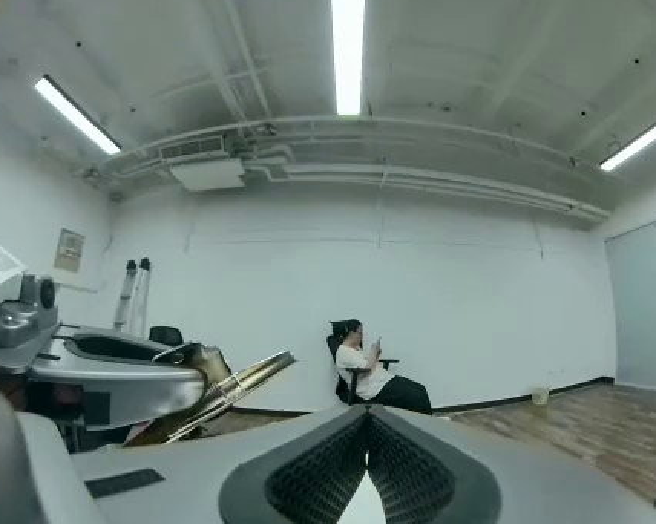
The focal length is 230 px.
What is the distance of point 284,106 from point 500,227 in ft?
10.458

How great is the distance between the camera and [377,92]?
2.407 m

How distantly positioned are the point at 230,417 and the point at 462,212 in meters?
3.803

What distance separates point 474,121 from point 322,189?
2.222m

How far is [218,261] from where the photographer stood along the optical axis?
2.836 metres

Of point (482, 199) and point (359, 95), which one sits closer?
point (359, 95)

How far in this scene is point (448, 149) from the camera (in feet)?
8.874

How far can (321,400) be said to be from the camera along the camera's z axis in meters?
2.306

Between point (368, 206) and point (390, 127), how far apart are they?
3.232 feet

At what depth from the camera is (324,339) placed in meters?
2.477

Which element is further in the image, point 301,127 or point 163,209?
point 163,209

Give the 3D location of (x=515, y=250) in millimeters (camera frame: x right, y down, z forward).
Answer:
(2542, -222, 2547)

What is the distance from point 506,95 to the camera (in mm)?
1930

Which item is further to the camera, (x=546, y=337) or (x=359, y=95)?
(x=546, y=337)

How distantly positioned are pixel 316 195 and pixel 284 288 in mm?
1236

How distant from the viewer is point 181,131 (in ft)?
8.942

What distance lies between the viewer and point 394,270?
2.618 m

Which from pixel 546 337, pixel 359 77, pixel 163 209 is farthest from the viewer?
pixel 163 209

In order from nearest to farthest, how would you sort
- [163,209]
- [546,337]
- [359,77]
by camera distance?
[359,77], [546,337], [163,209]

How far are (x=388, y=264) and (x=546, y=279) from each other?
2.351m

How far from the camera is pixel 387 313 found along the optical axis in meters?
2.495

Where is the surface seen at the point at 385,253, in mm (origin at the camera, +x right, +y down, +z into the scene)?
(673, -106, 2679)

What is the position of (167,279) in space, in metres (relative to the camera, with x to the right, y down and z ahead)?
(-2.132, 0.187, 2.862)
